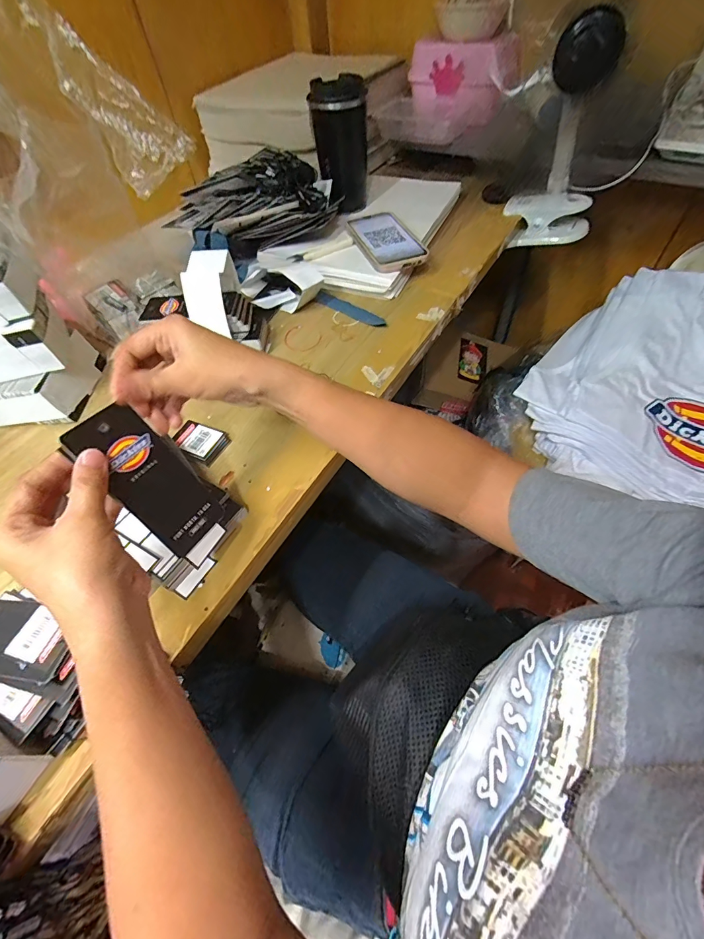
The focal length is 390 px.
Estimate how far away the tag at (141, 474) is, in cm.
27.3
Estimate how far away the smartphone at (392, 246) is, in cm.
56.8
